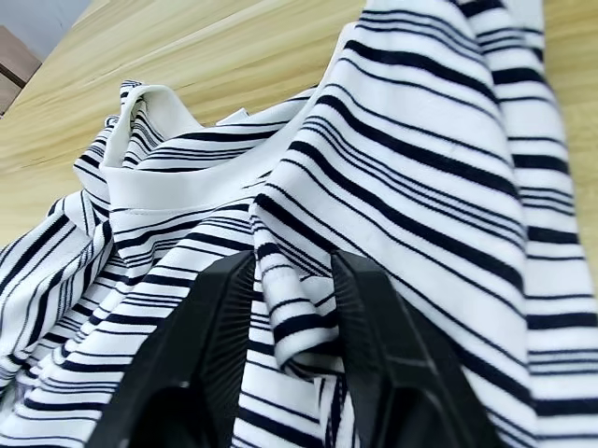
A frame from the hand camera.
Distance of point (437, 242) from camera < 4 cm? Nope
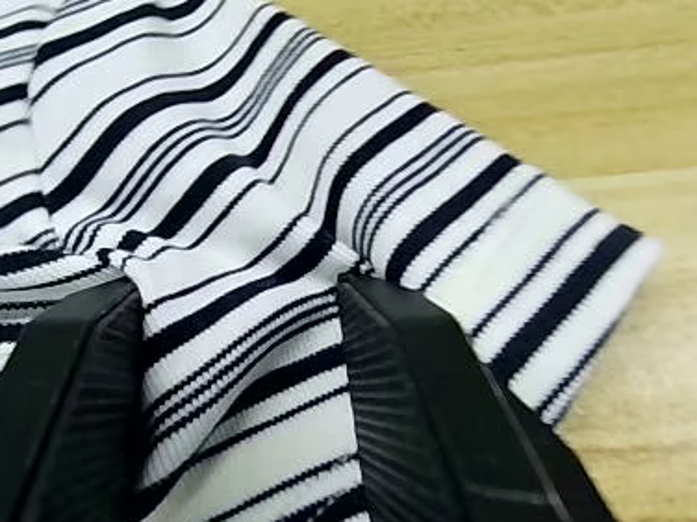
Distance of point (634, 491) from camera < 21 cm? Yep
